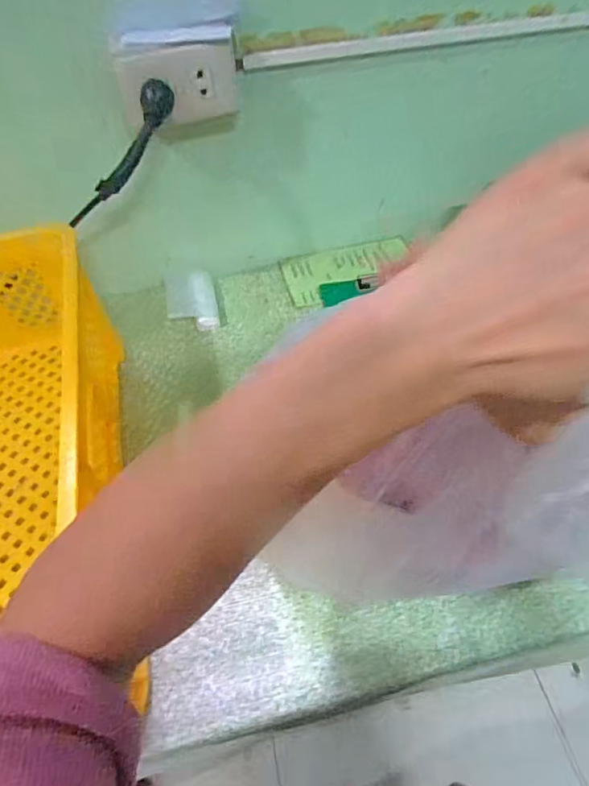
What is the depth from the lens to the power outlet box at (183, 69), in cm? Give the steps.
Edges: (115, 75), (236, 75)
Actual size across the line of sight: about 13.1 cm
Apparent size = 236 - 115 = 121 px
Focal length: about 500 px
Depth = focal length * actual size / apparent size = 500 * 13.1 / 121 = 54.1 cm
